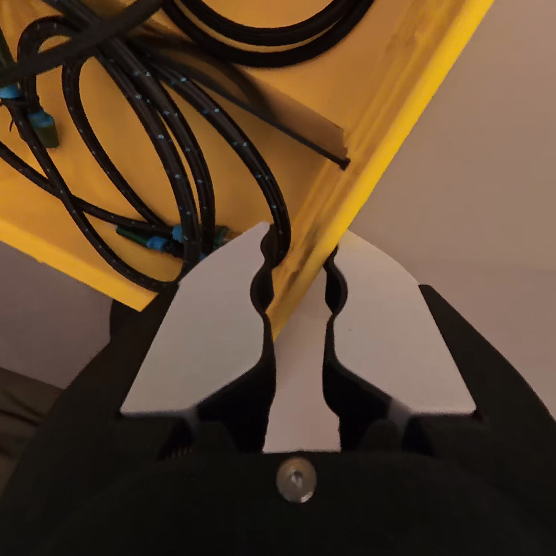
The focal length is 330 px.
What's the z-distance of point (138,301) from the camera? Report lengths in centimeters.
about 21.6 centimeters
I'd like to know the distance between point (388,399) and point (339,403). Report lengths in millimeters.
about 13 millimeters
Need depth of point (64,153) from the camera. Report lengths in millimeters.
about 221 millimeters
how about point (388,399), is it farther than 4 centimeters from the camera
yes
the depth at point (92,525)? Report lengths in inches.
about 2.0 inches
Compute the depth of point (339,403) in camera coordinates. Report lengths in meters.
about 0.076 meters
